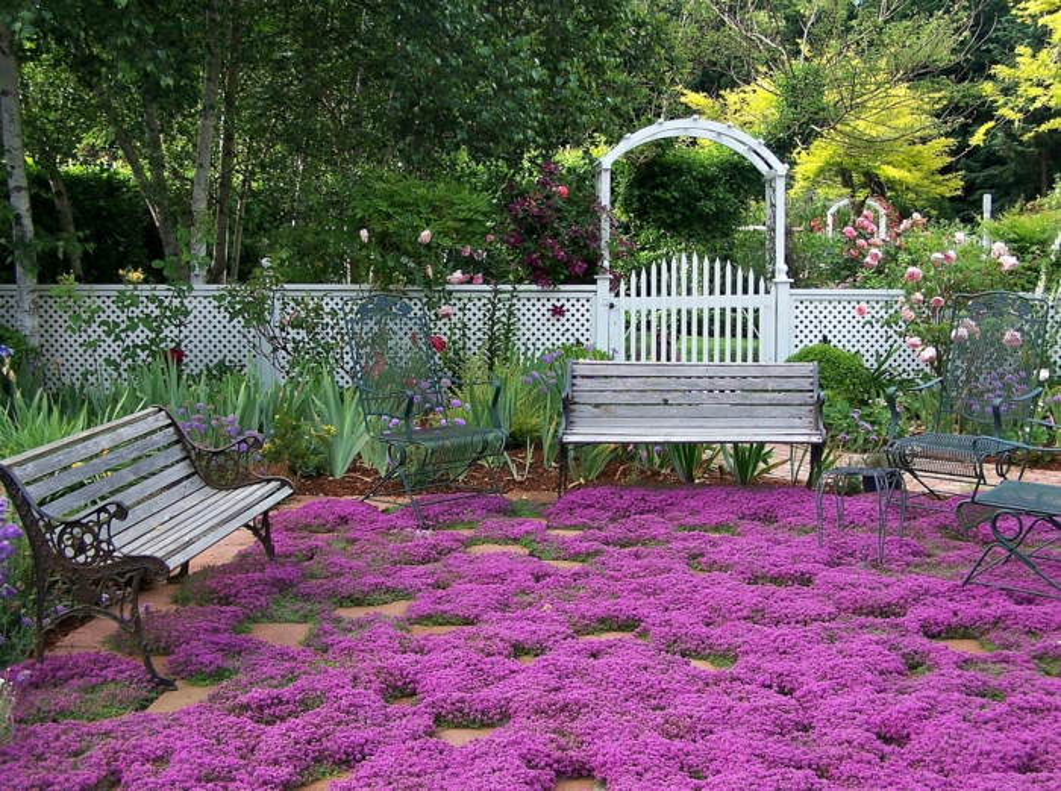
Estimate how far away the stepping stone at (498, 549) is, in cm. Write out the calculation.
Edges: (466, 548), (528, 549)
Actual size ≈ 30.1 cm
Apparent size = √((528 - 466)² + (549 - 548)²) = 62 px
Focal length ≈ 1060 px
Distance = focal length · actual size / apparent size = 1060 · 30.1 / 62 = 514.6 cm
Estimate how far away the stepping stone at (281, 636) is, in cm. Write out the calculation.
Edges: (251, 633), (307, 634)
Actual size ≈ 21.2 cm
Apparent size = √((307 - 251)² + (634 - 633)²) = 56 px
Distance = focal length · actual size / apparent size = 1060 · 21.2 / 56 = 401.3 cm
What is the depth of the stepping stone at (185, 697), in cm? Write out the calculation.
Edges: (146, 711), (217, 686)
Actual size ≈ 24.1 cm
Apparent size = √((217 - 146)² + (711 - 686)²) = 75 px
Distance = focal length · actual size / apparent size = 1060 · 24.1 / 75 = 340.6 cm
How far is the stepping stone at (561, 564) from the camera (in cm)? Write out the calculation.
Edges: (543, 561), (584, 564)
Actual size ≈ 18.9 cm
Apparent size = √((584 - 543)² + (564 - 561)²) = 41 px
Distance = focal length · actual size / apparent size = 1060 · 18.9 / 41 = 488.6 cm
